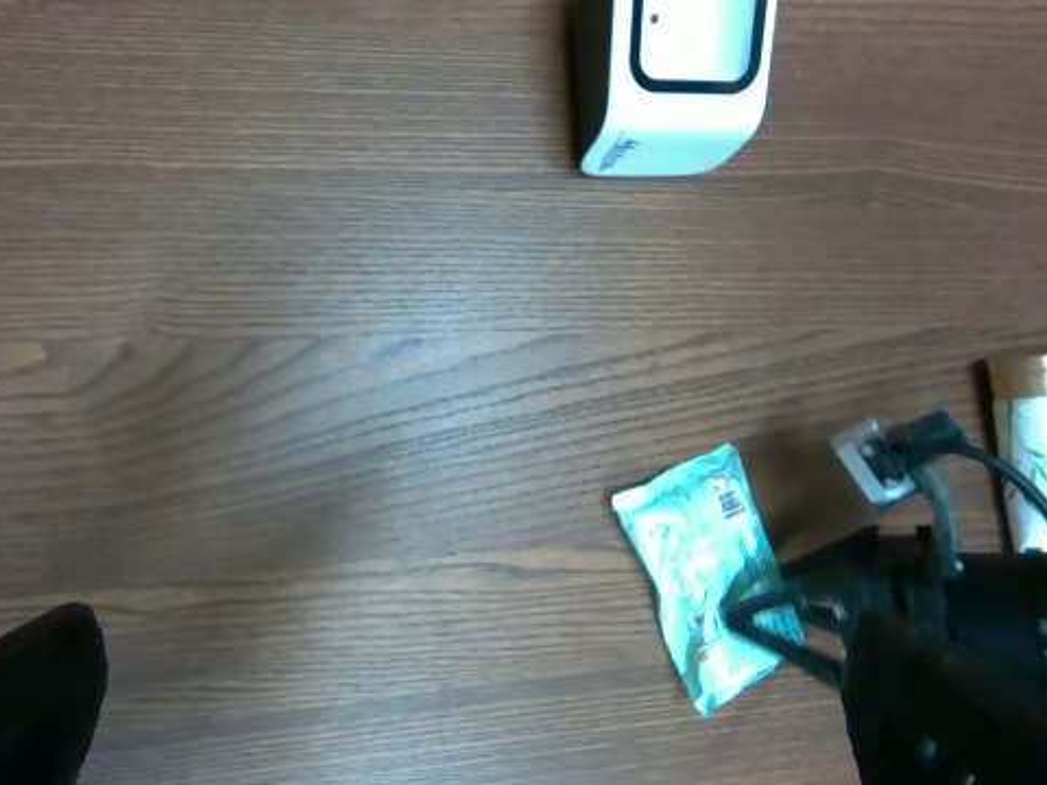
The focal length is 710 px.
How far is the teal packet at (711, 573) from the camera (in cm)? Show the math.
True size ≈ 13.4 cm
Opposite edges: (671, 470), (753, 681)
Apparent size = √((753 - 671)² + (681 - 470)²) = 226 px
Depth = focal length · true size / apparent size = 710 · 13.4 / 226 = 42.1 cm
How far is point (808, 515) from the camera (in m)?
0.434
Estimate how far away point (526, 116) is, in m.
0.405
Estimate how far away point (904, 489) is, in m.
0.334
